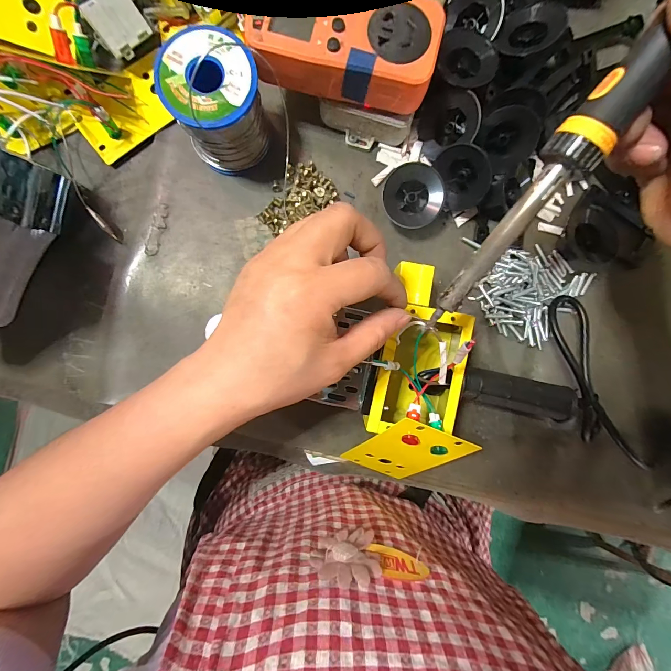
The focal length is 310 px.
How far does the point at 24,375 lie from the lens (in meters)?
0.251

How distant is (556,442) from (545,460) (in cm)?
1.9

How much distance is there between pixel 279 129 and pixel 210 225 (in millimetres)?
102

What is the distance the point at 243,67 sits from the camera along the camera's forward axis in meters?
0.204

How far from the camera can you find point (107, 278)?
0.838ft

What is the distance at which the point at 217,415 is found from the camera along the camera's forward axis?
15.0 centimetres

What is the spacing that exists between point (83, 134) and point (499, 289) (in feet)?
1.215

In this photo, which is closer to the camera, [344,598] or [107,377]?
[344,598]

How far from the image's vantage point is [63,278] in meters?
0.257

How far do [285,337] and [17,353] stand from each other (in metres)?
0.265

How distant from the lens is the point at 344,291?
14.5cm

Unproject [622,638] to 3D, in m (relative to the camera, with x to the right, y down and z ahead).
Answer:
(0.968, 1.023, 1.050)

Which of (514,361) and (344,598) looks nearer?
(344,598)

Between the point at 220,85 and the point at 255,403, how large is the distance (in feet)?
0.679

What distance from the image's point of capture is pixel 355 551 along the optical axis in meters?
0.163

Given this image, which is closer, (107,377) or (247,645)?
(247,645)

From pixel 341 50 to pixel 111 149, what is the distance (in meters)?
0.197

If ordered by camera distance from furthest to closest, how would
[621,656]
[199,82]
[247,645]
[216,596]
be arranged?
[621,656] → [199,82] → [216,596] → [247,645]

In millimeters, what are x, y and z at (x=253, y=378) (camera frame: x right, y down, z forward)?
(-38, 20, 145)

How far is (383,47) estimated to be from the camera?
205 millimetres

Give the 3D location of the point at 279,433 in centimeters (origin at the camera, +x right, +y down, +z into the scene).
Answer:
(-4.7, 8.2, 26.1)

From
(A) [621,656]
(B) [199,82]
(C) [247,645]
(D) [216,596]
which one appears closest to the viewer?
(C) [247,645]

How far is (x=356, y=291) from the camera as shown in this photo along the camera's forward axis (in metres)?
0.148
